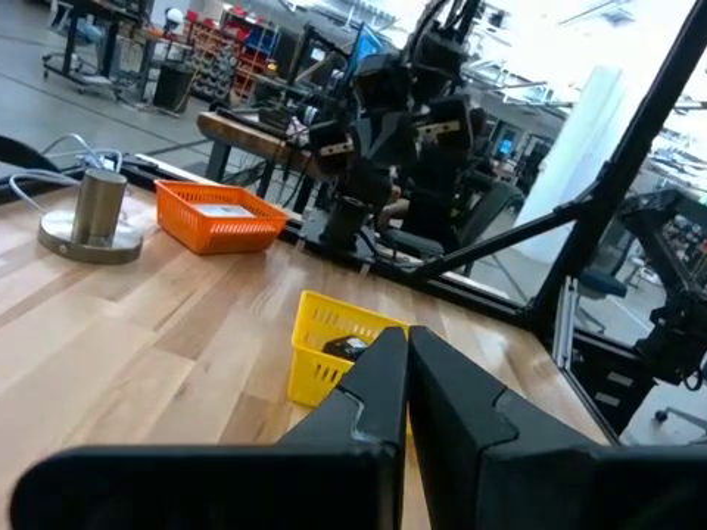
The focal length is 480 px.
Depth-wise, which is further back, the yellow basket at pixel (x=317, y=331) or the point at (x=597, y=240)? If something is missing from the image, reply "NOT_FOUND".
The point at (x=597, y=240).
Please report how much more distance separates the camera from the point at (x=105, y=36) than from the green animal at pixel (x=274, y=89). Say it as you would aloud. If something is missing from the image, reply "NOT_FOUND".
NOT_FOUND
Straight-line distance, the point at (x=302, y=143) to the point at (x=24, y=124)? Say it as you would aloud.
Two hundred sixty-five centimetres.
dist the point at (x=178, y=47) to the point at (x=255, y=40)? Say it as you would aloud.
Ninety-four centimetres.
